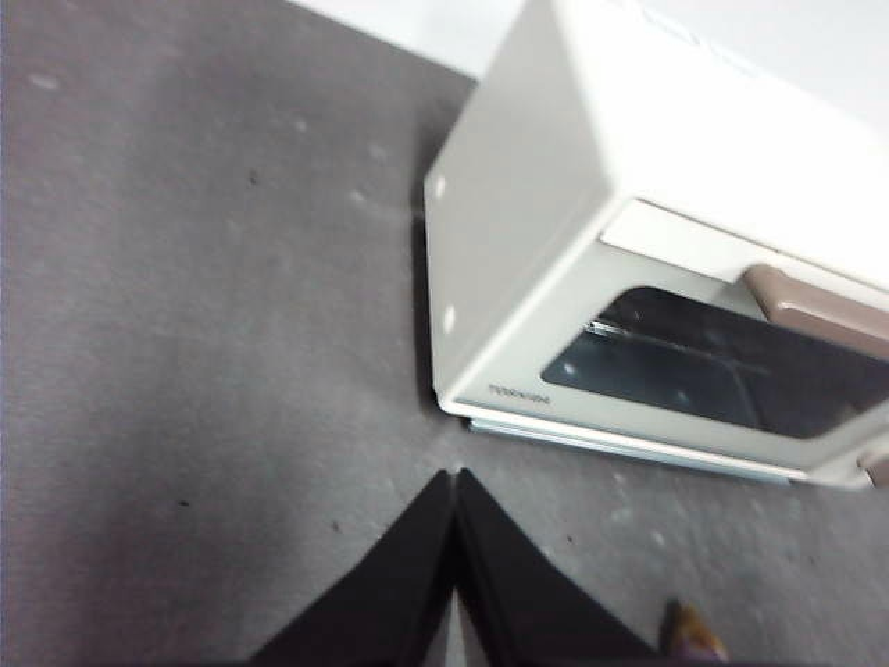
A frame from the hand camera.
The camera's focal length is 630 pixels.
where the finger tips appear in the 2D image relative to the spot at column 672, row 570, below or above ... above
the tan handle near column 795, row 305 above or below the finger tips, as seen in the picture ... above
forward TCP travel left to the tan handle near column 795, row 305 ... 0.151 m
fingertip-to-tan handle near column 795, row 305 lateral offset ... 0.143 m to the right
